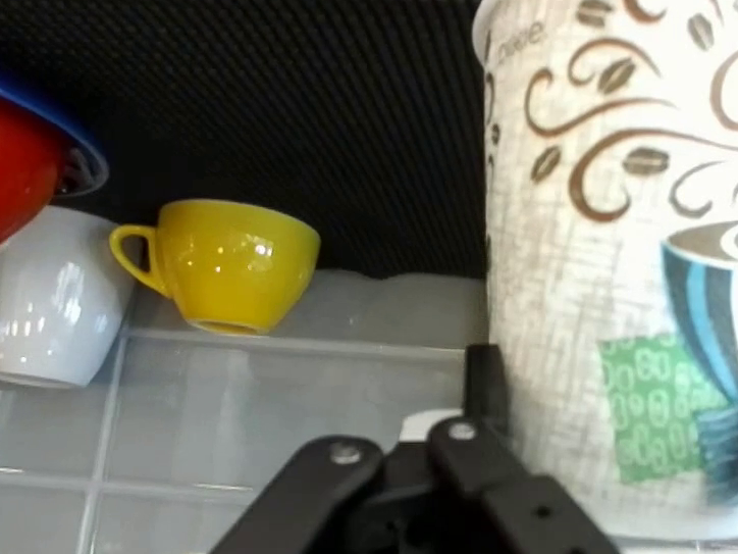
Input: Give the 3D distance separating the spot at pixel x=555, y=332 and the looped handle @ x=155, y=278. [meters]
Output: Just about 0.366 m.
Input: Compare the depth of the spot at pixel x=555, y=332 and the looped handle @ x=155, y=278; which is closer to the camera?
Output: The spot at pixel x=555, y=332 sits closer.
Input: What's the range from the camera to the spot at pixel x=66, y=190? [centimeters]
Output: Its depth is about 37.6 cm.
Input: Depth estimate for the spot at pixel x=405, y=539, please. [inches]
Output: Estimated at 4.6 in.
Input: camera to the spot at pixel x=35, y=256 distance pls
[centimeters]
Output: Approximately 48.9 cm.
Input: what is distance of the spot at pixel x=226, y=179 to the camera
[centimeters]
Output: 39.6 cm, roughly.
